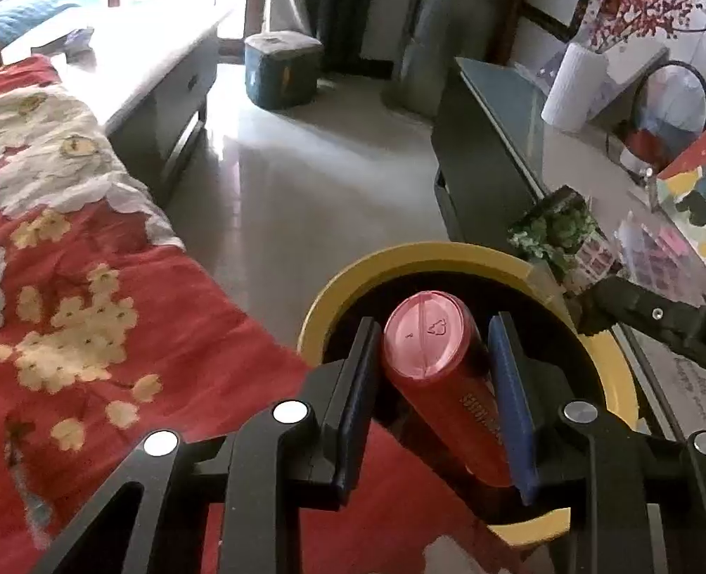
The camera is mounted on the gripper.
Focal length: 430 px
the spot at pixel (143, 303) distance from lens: 8.9in
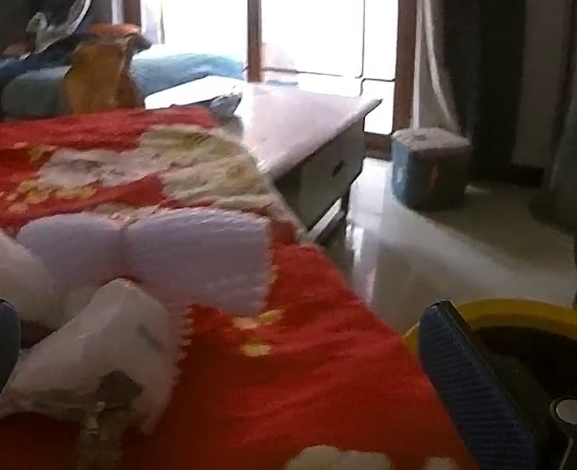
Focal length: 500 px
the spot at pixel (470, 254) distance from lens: 61.3in
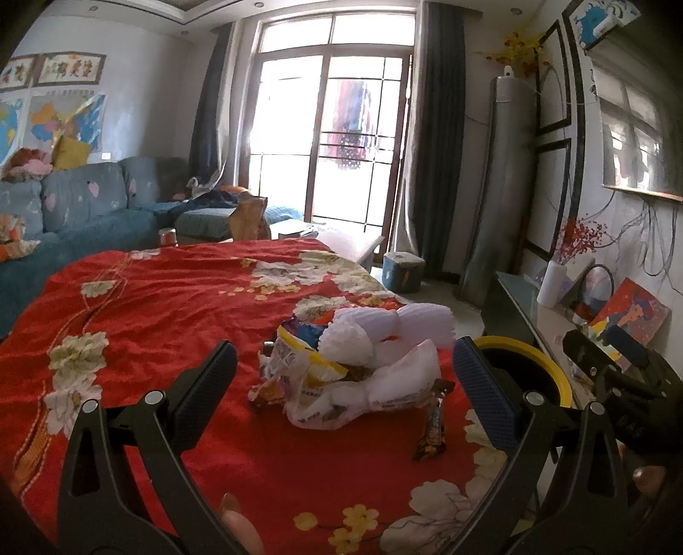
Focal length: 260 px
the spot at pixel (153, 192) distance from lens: 84.6in
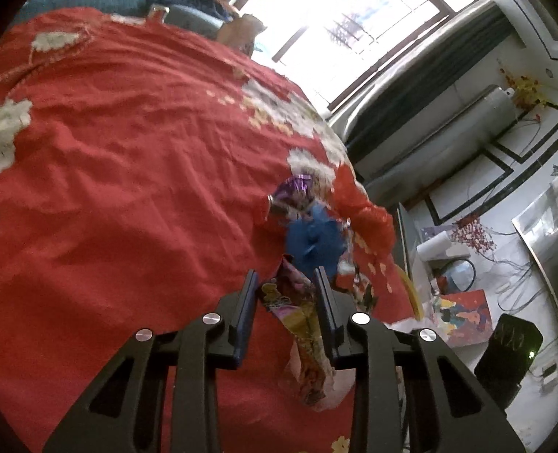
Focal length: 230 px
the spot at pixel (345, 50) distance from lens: 65.3in
